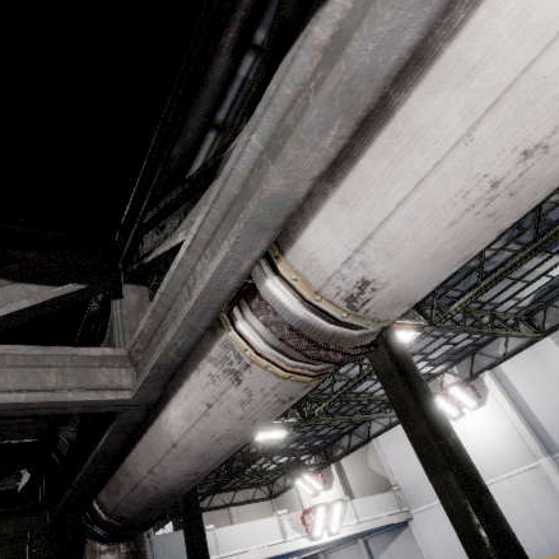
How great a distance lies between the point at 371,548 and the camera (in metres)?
24.7

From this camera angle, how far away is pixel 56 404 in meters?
1.25

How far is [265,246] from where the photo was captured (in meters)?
0.97

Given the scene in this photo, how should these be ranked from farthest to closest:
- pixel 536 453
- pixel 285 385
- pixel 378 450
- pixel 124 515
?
pixel 378 450, pixel 536 453, pixel 124 515, pixel 285 385

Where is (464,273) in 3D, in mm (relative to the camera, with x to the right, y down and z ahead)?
(6046, -236, 14504)

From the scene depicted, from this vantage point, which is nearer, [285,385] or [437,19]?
[437,19]

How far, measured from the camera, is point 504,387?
1989 centimetres

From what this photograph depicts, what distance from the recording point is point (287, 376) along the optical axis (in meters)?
1.23

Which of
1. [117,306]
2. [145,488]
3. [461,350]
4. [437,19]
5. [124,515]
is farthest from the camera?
[461,350]

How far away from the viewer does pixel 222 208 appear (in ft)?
3.40

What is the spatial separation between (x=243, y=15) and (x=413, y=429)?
556cm

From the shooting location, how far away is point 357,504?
2132 cm

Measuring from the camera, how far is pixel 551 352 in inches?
733

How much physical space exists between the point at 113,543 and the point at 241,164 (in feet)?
8.52

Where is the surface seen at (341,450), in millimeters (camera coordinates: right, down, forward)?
(3788, 10892, 27055)

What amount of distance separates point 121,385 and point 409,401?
501cm

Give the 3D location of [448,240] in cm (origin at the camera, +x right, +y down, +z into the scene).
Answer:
(35, -8, 90)

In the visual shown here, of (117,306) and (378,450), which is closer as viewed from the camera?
(117,306)

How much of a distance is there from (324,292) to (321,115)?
43 cm

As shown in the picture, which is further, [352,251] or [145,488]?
[145,488]

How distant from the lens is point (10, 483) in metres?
3.80

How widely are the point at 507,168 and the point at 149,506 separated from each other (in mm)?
2085

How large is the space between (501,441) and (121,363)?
72.5ft
